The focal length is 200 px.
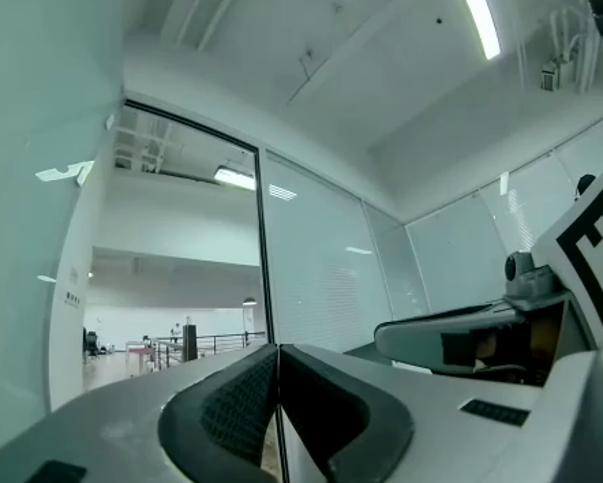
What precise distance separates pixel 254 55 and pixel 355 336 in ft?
8.704

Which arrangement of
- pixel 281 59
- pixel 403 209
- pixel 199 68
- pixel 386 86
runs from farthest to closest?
pixel 403 209 → pixel 386 86 → pixel 281 59 → pixel 199 68

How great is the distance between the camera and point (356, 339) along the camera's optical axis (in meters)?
1.303

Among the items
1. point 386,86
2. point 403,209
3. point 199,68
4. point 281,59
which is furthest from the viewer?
point 403,209

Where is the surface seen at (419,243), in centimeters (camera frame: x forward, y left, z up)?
(280.8, -168.8, -2.5)

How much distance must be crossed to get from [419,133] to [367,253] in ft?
7.944

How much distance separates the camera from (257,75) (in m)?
1.822

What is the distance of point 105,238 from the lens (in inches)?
74.76

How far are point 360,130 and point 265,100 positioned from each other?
1.771 metres

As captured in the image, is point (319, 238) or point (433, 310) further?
point (433, 310)

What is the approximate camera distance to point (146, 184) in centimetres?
252.0

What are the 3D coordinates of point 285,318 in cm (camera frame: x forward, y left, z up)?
(98.2, 7.2, -38.2)

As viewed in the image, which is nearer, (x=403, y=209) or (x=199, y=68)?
(x=199, y=68)

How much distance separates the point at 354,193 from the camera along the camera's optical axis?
208.2cm

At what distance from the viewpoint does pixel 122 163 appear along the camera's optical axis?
2212 mm

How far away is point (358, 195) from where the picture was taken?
2.121 meters

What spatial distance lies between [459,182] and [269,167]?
263.6 centimetres

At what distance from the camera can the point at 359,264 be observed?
1.659 metres

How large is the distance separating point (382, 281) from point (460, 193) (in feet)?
6.007

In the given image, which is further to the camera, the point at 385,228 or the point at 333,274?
the point at 385,228

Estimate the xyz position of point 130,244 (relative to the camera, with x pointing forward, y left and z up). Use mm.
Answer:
(2118, 2184, -38)

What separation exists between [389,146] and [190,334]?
3.985 metres

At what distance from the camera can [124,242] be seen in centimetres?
207.5
